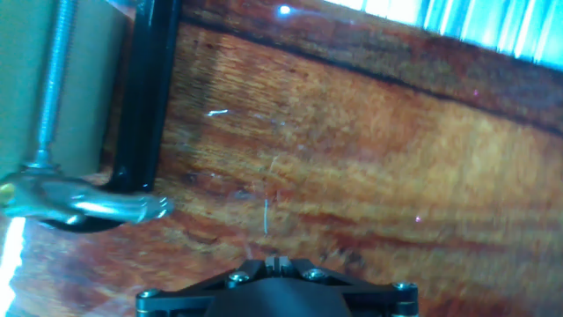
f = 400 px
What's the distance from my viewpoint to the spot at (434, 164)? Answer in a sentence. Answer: Its depth is about 423mm.
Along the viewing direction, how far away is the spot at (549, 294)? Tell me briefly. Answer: Depth: 422mm.
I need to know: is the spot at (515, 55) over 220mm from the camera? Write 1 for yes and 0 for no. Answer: 1
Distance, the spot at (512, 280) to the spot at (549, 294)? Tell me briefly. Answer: Roughly 43mm in a straight line.
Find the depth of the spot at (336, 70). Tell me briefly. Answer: 424mm.
